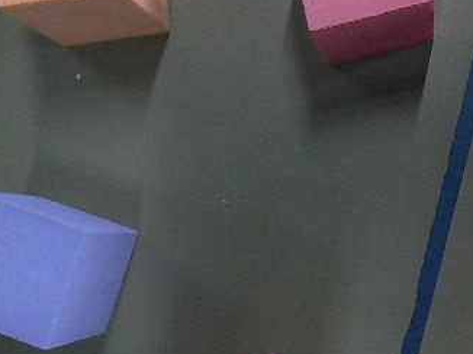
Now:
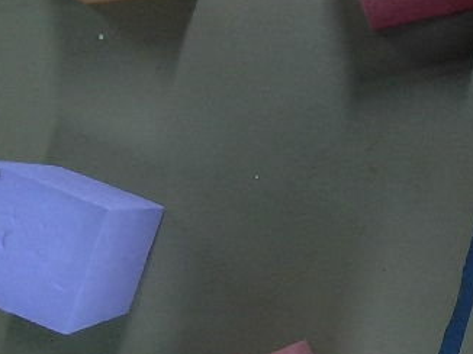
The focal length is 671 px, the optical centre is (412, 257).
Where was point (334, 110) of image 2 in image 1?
[295, 139]
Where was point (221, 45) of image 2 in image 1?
[189, 82]
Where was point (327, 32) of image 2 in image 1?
[287, 68]
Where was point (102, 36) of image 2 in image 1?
[79, 77]
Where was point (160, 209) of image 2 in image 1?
[134, 234]
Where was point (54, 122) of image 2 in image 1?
[34, 156]
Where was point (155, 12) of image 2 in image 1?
[128, 53]
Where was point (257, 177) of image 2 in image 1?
[225, 202]
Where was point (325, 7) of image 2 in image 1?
[285, 46]
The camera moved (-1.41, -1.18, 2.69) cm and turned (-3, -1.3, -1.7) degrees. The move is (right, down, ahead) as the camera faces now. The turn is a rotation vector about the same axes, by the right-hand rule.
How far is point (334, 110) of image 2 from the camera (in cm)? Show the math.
Match in image 1: (295, 139)
Lens distortion: small
Corrected for the turn = (295, 139) rotated by (3, 1.3, 1.7) degrees = (314, 100)
Disparity in x = 314 - 334 = -20 px
Pixels from centre = 314 - 412 = -98 px
Depth = (focal length × move right - pixels from centre × move ahead) / disparity = (671 × (-1.41) - (-98) × 2.69) / (-20) = (-946.11 - (-263.62)) / (-20) = -682.49 / (-20) = 34.1 cm
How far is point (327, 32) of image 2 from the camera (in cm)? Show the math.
Match in image 1: (287, 68)
Lens distortion: small
Corrected for the turn = (287, 68) rotated by (3, 1.3, 1.7) degrees = (307, 27)
Disparity in x = 307 - 327 = -20 px
Pixels from centre = 307 - 412 = -105 px
Depth = (focal length × move right - pixels from centre × move ahead) / disparity = (671 × (-1.41) - (-105) × 2.69) / (-20) = (-946.11 - (-282.45)) / (-20) = -663.66 / (-20) = 33.2 cm
